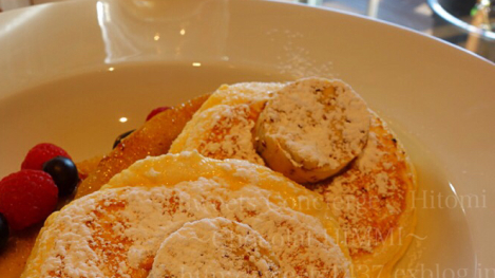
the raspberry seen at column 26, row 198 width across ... 2.0 cm
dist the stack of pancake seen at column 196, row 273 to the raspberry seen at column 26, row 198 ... 8.9 cm
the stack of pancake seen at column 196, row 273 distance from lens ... 21.2 cm
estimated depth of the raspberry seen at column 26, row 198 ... 27.0 cm
